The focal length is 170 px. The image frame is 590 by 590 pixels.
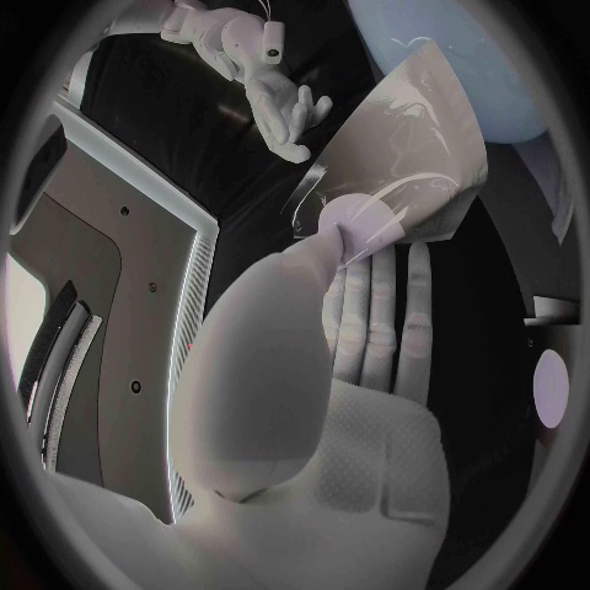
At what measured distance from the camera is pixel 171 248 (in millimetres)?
1187

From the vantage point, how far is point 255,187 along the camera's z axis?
4.397 feet

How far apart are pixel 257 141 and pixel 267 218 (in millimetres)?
529

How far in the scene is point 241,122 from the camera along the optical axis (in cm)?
92.4

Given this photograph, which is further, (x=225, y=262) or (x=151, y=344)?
(x=225, y=262)

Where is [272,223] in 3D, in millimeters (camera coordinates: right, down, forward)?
(-162, -396, 1093)

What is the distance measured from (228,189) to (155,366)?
4.544 feet

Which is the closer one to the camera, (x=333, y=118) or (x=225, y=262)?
(x=333, y=118)

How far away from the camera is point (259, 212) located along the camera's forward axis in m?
1.226

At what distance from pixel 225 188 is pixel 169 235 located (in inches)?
24.62

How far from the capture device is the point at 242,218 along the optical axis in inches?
53.74

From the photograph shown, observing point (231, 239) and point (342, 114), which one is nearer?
point (342, 114)

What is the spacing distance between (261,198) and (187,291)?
0.894m

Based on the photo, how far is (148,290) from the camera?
38.75 inches

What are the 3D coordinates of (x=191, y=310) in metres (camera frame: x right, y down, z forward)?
(-0.897, 0.104, 1.257)

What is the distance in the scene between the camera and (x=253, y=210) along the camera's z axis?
50.52 inches

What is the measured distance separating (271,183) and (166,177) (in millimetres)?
1011

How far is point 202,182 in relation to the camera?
1272 millimetres

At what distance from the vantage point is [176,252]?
4.017ft

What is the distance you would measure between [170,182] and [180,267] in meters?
0.670

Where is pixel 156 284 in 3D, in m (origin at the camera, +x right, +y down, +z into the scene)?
(-1.110, -0.068, 1.052)
